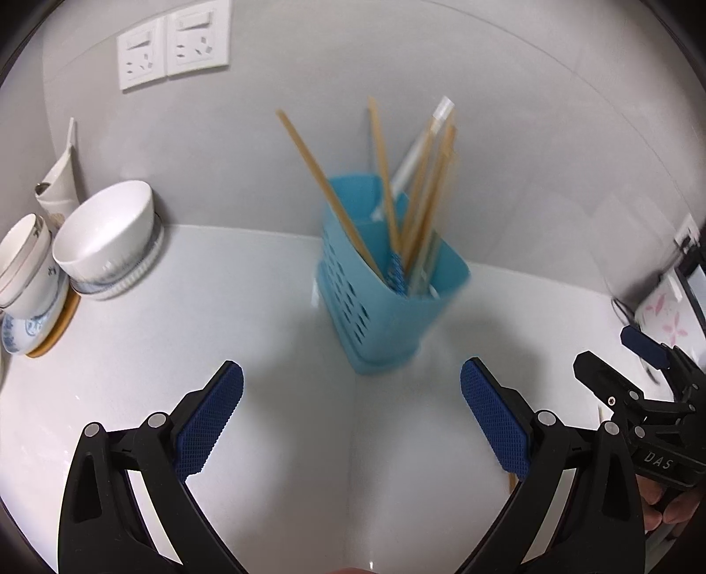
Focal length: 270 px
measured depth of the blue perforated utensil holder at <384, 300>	182 mm
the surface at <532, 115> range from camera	212 mm
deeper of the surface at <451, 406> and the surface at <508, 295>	the surface at <508, 295>
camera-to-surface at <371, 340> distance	228 mm
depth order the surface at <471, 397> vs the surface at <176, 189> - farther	the surface at <176, 189>
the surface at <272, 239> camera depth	371 mm
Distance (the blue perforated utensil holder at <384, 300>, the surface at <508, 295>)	292 mm
